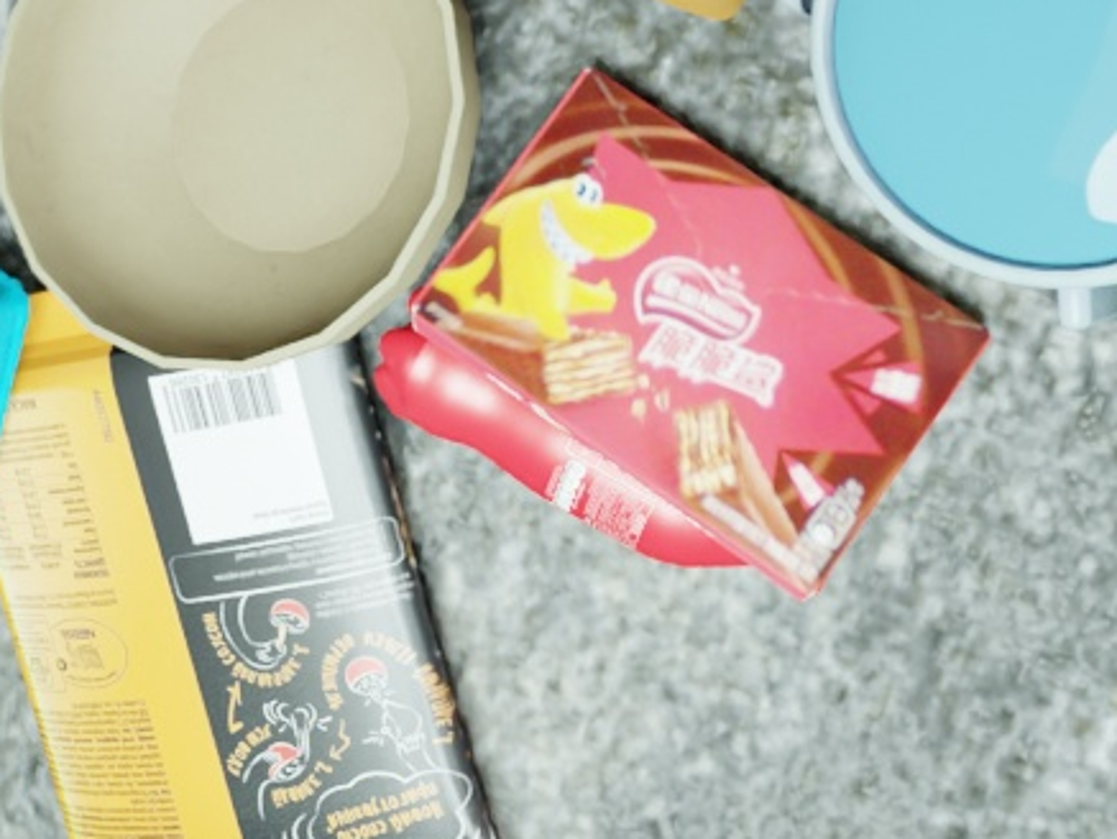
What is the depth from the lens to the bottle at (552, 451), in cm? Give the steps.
Edge pixels: (381, 337), (742, 565)
Real size across the view ≈ 12.3 cm
Size in the image = √((742 - 381)² + (565 - 337)²) = 427 px
Focal length ≈ 2350 px
Distance from the camera = focal length · real size / size in the image = 2350 · 12.3 / 427 = 67.7 cm
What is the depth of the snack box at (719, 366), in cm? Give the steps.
Edge pixels: (466, 226), (881, 498)
Real size across the view ≈ 13.7 cm
Size in the image = √((881 - 466)² + (498 - 226)²) = 496 px
Distance from the camera = focal length · real size / size in the image = 2350 · 13.7 / 496 = 64.9 cm
